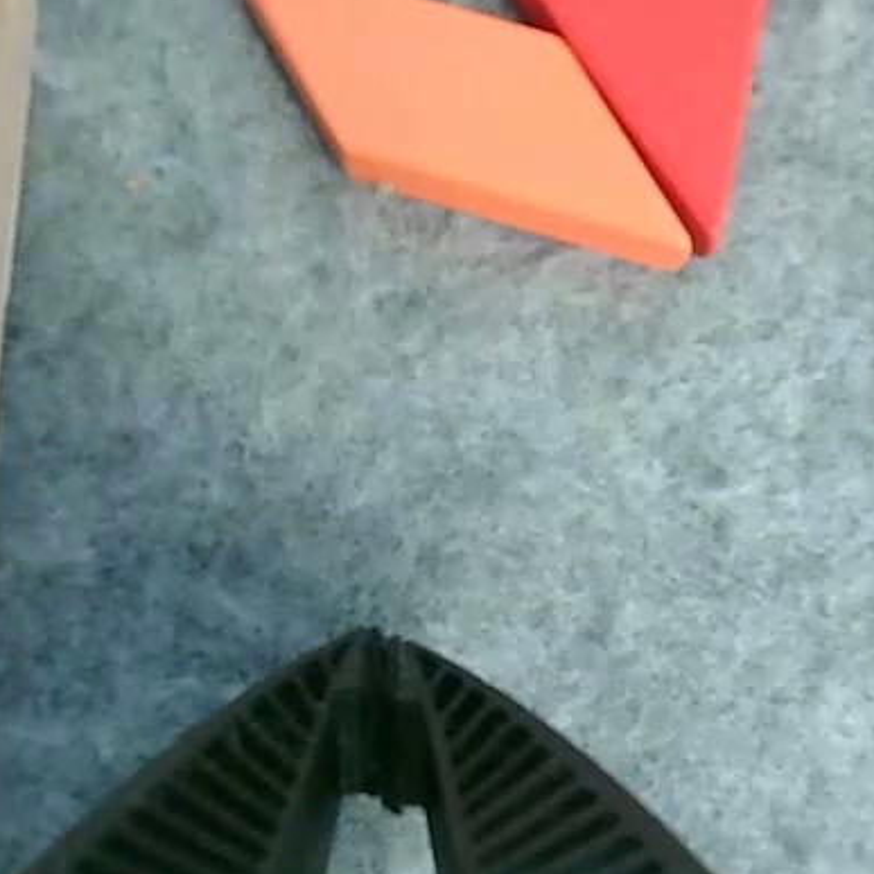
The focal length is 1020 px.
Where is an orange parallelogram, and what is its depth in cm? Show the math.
Location: (468, 109)
Edges: (433, 203), (488, 16)
Apparent span = sqrt((488 - 433)^2 + (203 - 16)^2) = 195 px
Physical span: about 2.6 cm
Distance from the camera = focal length * physical span / apparent span = 1020 * 2.6 / 195 = 13.6 cm
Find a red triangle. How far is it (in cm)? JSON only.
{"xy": [660, 7], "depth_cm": 14.1}
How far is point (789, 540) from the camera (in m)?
0.139
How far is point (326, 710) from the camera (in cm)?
10.7
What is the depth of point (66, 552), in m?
0.137
